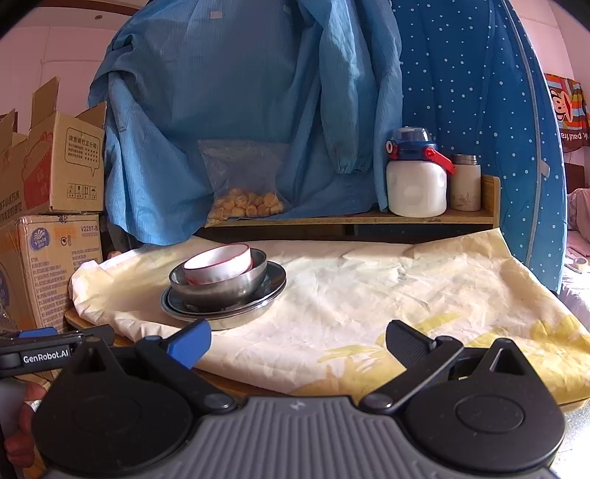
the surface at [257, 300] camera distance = 28.9 centimetres.
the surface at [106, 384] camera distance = 5.2 centimetres.
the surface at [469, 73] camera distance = 38.3 centimetres.
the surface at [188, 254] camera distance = 57.1 centimetres.
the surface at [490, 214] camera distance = 40.7 centimetres.
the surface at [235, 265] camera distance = 30.3 centimetres.
